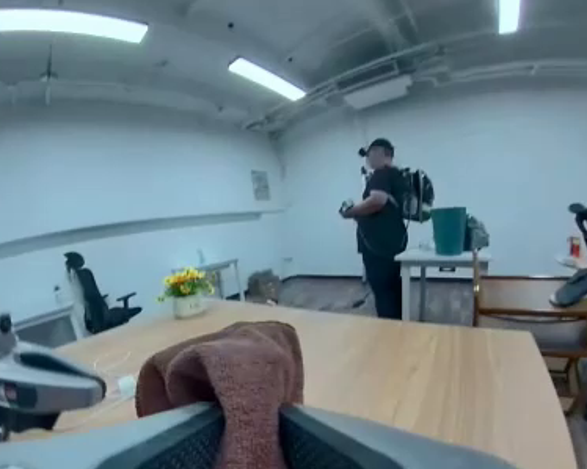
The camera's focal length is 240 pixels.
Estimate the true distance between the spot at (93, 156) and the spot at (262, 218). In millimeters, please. Roughly 2907 millimeters in a straight line.
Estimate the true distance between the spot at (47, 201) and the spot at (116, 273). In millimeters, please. Roughly 1184 millimeters in a straight line.
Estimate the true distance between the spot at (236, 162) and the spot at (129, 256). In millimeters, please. Roughly 2369 millimeters in a straight line.
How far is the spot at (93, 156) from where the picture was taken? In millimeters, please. That's 2284 millimeters.
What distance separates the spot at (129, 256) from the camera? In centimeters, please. The spot at (129, 256) sits about 252.5 centimeters away.
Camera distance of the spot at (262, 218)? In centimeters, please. Close to 444.0 centimeters.
